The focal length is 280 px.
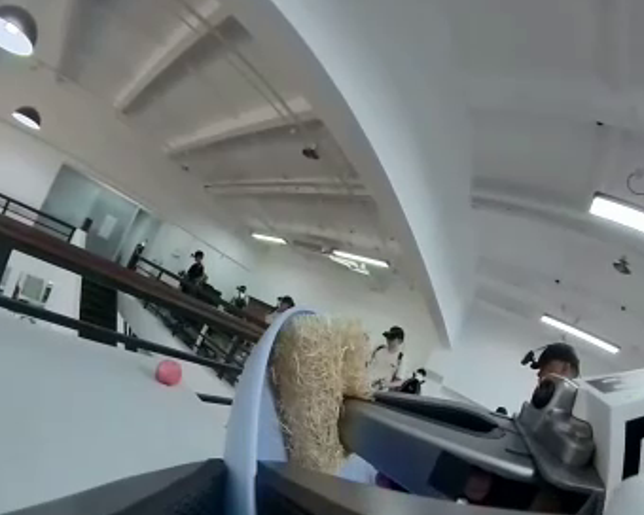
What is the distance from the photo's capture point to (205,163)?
6189 mm

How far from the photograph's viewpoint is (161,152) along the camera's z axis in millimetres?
5865

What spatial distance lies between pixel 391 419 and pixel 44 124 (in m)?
6.960

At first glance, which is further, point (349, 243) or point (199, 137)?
point (349, 243)

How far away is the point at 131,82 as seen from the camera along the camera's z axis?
13.413ft

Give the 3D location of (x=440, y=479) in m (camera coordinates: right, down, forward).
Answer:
(0.060, 0.093, 0.106)

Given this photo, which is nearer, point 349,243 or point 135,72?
point 135,72

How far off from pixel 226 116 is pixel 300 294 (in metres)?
3.991

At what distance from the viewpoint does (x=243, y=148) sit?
514.6 cm

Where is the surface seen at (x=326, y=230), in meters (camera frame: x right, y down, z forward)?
(0.106, -0.579, 6.307)

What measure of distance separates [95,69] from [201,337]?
507.6 centimetres

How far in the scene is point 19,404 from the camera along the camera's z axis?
24.1cm

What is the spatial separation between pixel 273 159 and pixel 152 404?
5.100m

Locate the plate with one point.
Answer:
(250, 459)

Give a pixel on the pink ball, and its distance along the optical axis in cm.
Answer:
[167, 375], 64.3 cm

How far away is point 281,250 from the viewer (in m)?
7.258

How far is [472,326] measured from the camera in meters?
5.586

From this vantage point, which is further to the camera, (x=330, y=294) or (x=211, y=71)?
(x=330, y=294)

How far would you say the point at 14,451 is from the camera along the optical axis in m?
0.166
